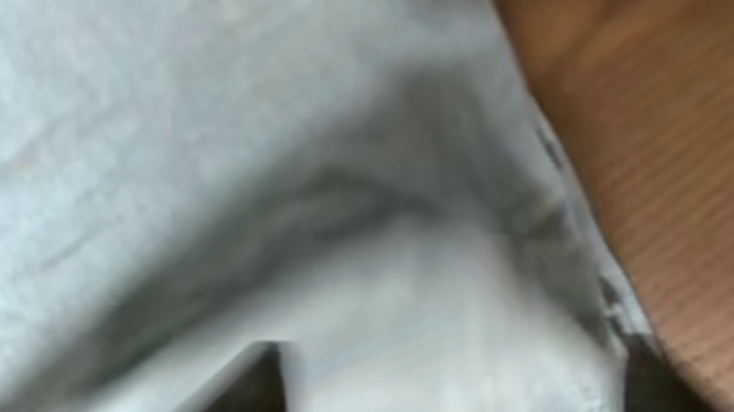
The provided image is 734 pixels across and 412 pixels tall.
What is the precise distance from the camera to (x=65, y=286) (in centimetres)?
25.1

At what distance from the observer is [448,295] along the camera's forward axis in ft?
0.706

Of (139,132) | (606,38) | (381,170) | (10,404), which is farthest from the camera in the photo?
(10,404)

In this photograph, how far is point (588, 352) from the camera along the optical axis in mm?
206

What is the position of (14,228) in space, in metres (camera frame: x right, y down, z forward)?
(-0.114, 0.006, 0.252)

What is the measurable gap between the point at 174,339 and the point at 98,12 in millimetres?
106

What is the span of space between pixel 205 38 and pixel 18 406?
13.9 cm

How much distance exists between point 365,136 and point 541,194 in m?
0.054

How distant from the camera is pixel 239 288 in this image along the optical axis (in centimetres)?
23.3

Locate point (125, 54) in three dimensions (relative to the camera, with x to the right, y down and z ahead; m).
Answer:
(-0.075, -0.048, 0.233)

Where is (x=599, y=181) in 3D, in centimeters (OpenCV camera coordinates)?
(6.6, -0.7, 19.9)

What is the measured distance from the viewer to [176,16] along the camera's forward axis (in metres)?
0.226

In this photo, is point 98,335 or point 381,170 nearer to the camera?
point 381,170

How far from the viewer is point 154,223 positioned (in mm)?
239

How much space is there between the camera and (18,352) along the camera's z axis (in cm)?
25.8

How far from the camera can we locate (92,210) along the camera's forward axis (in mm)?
244

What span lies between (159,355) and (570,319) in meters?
0.130

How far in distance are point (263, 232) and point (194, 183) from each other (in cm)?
2.7

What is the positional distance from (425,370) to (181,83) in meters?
0.115

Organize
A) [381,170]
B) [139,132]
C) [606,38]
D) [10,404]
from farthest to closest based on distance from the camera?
[10,404] → [139,132] → [381,170] → [606,38]

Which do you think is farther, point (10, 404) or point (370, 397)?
point (10, 404)

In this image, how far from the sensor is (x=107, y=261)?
0.805ft

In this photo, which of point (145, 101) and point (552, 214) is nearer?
point (552, 214)
